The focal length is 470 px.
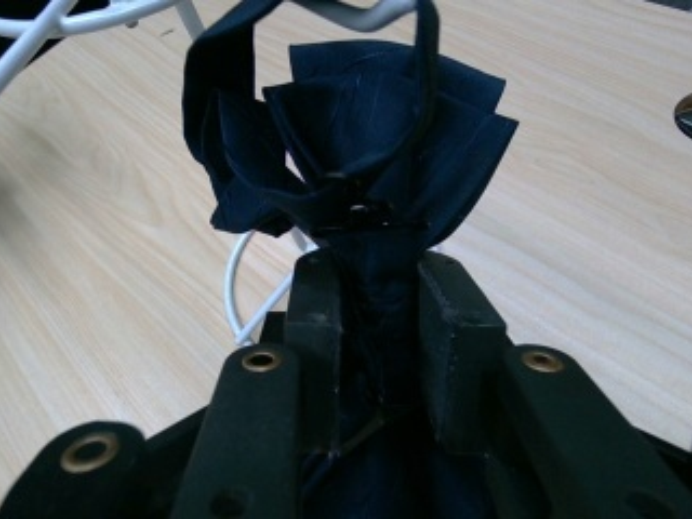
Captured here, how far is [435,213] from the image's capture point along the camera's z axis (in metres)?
0.09

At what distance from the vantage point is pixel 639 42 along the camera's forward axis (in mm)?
328

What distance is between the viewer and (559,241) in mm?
271

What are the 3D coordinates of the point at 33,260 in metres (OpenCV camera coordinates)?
(-0.233, 0.001, 0.342)

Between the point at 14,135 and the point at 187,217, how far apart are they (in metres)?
0.23

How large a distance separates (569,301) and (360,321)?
201 mm

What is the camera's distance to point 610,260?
0.26 metres

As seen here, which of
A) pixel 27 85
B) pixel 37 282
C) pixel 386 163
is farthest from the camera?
pixel 27 85

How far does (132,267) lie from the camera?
320mm

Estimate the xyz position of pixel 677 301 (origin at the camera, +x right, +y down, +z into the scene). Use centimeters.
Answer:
(17.0, 2.2, 24.4)

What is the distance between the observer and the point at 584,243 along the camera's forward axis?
0.879ft

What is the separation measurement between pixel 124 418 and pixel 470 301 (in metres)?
0.26

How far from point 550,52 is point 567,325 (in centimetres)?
20.6

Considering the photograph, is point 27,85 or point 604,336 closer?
point 604,336

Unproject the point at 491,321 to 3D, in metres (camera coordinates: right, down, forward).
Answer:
(0.022, 0.009, 0.070)

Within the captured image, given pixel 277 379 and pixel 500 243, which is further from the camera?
pixel 500 243

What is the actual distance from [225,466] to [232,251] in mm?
265

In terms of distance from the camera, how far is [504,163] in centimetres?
30.2

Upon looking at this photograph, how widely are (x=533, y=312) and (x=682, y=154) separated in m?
0.14

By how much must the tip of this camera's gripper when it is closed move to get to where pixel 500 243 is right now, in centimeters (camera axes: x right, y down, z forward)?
(8.5, -1.6, 16.4)

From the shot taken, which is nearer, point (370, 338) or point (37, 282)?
point (370, 338)

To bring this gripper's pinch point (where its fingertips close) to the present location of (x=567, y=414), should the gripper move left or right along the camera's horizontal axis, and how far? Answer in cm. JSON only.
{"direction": "right", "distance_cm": 2.1}

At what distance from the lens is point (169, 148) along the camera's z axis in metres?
0.37

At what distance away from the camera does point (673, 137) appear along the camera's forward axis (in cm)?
28.9

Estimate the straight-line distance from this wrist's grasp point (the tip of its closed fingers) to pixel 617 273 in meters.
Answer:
0.20

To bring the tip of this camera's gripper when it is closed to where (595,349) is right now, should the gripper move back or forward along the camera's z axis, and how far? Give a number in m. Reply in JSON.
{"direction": "forward", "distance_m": 0.128}

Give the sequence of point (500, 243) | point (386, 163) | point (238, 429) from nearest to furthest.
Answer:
point (238, 429) < point (386, 163) < point (500, 243)
